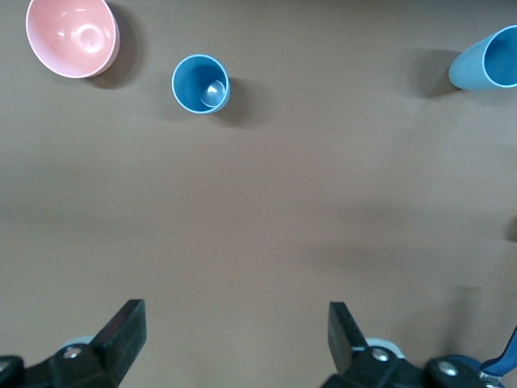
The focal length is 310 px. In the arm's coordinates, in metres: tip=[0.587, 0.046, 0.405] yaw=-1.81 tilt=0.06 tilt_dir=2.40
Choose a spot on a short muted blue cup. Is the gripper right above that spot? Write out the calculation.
Short muted blue cup: at (199, 77)
Spot straight below the gripper: (259, 189)
Gap right in the picture ≈ -0.093 m
Gap up in the picture ≈ 0.190 m
Picture right, in the arm's axes = (cos(yaw), sin(yaw)) = (cos(-1.81), sin(-1.81)) = (-0.237, -0.972)
Picture up, in the arm's axes = (-sin(yaw), cos(yaw)) = (0.972, -0.237)
Move = gap right × picture right + gap up × picture up = -0.093 × (-0.237, -0.972) + 0.190 × (0.972, -0.237) = (0.207, 0.045) m
Target = tip + move = (0.587, 0.046) + (0.207, 0.045) = (0.794, 0.091) m
Distance to move = √(0.207² + 0.045²) = 0.212 m
Lined up (within 0.02 m)? 0.212 ≥ 0.02, so no
